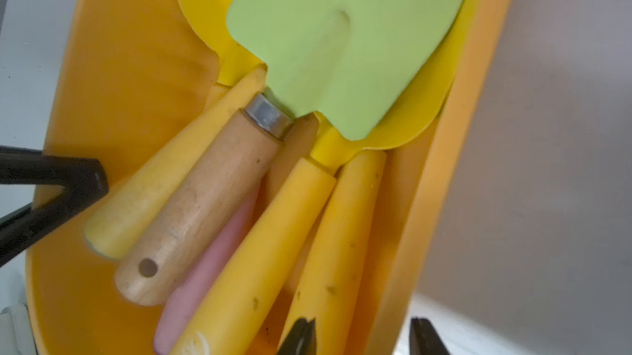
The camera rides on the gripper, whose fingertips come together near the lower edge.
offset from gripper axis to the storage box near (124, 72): 11.2 cm to the left, then 5.5 cm up.
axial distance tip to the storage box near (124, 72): 8.8 cm.
